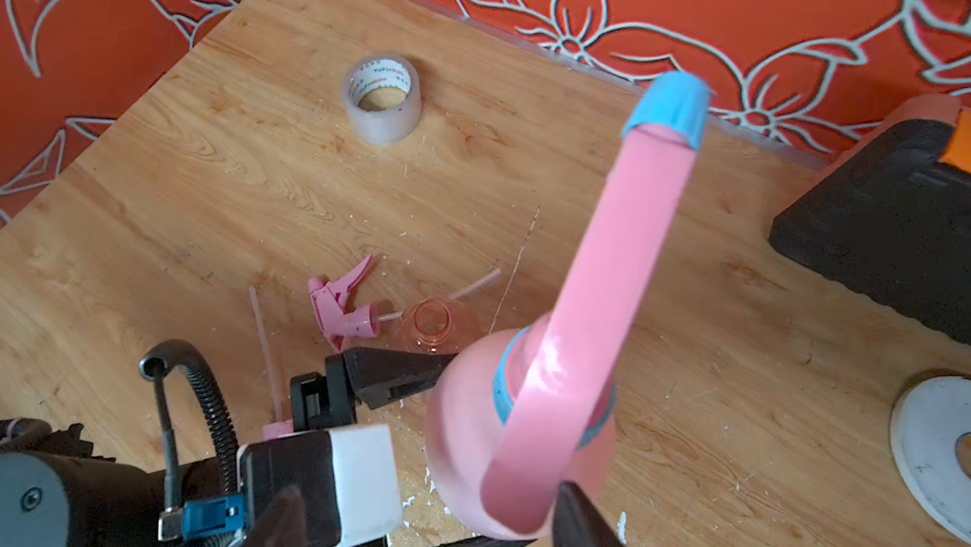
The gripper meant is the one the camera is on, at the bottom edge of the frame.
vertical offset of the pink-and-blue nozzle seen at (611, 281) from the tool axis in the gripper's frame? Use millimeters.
Up by 38 millimeters.
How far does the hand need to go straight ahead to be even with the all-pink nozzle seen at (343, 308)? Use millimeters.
About 338 millimeters.
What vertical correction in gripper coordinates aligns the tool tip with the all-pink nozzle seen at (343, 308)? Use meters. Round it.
Down by 0.18 meters.
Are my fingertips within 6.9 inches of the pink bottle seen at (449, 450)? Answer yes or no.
Yes.
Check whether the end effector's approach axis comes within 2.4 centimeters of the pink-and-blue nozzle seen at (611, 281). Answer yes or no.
No.
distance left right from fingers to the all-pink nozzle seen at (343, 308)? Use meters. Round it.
Left by 0.09 meters.
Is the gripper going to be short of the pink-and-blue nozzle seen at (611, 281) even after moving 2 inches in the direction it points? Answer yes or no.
No.
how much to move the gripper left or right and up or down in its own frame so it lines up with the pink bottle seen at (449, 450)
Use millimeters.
Right by 6 millimeters / down by 67 millimeters.
